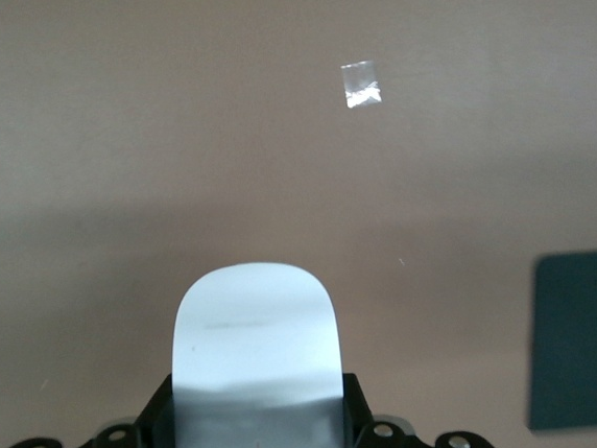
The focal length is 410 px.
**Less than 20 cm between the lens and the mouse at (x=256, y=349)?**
Yes

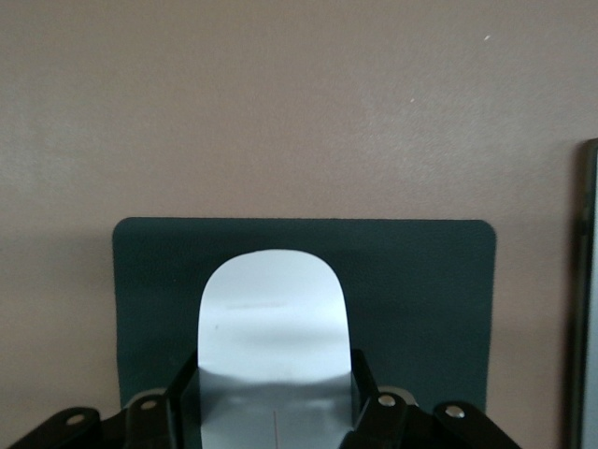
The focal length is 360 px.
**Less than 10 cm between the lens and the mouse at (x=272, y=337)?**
No

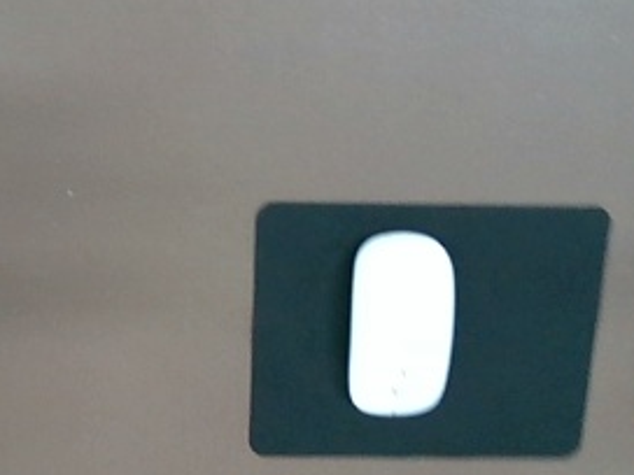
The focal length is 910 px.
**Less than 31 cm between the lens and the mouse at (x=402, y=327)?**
No

